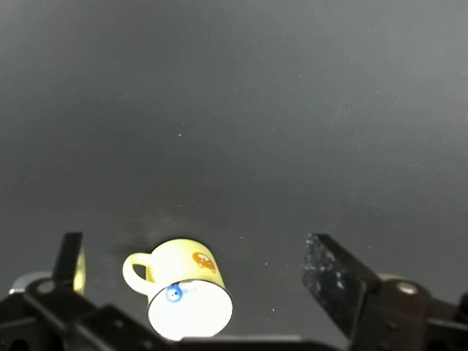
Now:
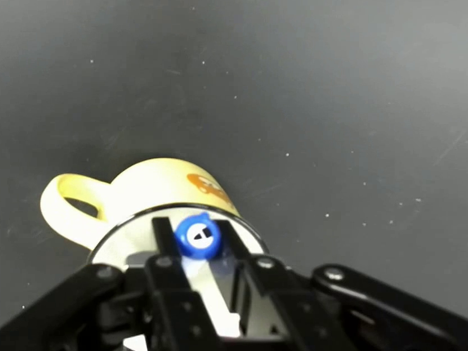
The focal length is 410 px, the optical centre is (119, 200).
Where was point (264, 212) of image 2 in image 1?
[232, 264]
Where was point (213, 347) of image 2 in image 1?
on the gripper
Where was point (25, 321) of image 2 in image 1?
on the gripper
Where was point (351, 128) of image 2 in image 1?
[274, 224]
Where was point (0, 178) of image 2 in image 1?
[91, 258]
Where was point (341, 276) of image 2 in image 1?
on the gripper
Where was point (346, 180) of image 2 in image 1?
[274, 247]
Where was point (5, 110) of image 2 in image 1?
[94, 228]
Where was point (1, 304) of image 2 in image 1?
hidden
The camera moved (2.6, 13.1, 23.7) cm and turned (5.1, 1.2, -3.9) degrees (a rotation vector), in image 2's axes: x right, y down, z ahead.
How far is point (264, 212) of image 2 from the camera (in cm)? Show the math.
In image 1: (232, 264)
Lens distortion: small
Without the rotation = (232, 264) rotated by (-5.1, -1.2, 3.9) degrees = (219, 309)
Parallax in y = 309 − 212 = 97 px
Pixels from centre = 309 − 200 = 109 px
Depth = (focal length × move down − pixels from centre × move ahead) ÷ parallax = (410 × 13.1 − 109 × 23.7) ÷ 97 = (5371 − 2583.3) ÷ 97 = 2787.7 ÷ 97 = 28.7 cm
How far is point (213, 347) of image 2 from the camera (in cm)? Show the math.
In image 1: it moves with the camera, so can't triangulate
Estimated depth ≈ 8.3 cm
